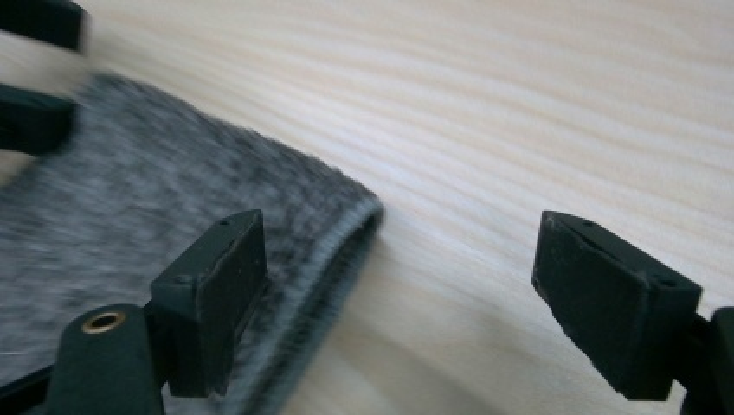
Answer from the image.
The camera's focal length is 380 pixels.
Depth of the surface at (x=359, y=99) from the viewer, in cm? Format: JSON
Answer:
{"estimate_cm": 16.9}
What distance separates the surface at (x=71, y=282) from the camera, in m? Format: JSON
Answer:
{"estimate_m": 0.123}
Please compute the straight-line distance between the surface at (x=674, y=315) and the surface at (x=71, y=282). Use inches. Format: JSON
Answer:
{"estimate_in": 6.3}
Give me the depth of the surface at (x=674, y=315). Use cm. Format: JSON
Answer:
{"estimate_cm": 6.2}
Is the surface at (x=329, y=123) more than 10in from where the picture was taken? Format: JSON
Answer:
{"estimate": false}
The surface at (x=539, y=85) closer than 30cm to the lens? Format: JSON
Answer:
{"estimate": true}
